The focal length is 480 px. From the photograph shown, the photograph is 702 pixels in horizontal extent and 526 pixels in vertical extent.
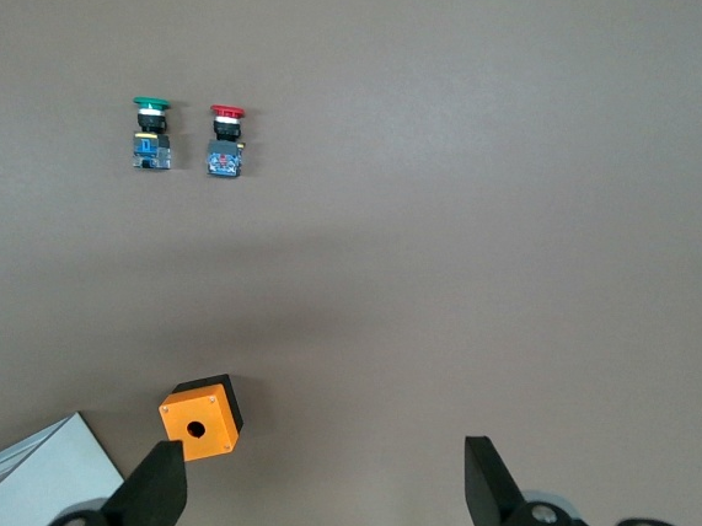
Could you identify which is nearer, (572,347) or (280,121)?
(280,121)

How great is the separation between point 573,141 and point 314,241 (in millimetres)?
337

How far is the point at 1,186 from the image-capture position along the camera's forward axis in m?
0.58

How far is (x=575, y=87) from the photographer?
56.0 centimetres

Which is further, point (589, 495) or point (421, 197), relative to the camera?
point (589, 495)

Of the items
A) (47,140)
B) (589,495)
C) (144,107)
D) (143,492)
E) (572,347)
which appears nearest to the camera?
(143,492)

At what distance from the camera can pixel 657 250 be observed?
595 mm

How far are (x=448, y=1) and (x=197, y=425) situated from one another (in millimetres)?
584

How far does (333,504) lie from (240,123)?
529 mm

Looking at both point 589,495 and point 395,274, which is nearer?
point 395,274

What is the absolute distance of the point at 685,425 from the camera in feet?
2.10

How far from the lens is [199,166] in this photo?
578 mm

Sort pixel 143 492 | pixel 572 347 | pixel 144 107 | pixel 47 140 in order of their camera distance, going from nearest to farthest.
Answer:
pixel 143 492 → pixel 144 107 → pixel 47 140 → pixel 572 347

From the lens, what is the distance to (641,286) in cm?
60.5

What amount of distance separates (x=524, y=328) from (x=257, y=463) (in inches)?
16.01

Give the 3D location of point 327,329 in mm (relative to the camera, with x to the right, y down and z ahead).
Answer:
(-30, 87, 617)

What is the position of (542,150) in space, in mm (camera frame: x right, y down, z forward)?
(232, -136, 573)

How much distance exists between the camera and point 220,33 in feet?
1.80

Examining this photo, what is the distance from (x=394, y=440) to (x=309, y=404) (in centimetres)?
12.7

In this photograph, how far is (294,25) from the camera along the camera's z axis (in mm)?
548

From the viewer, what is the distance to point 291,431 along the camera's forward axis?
0.64m

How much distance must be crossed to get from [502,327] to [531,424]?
149mm

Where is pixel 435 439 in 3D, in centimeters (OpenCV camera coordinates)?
(11.7, 24.3, 64.6)
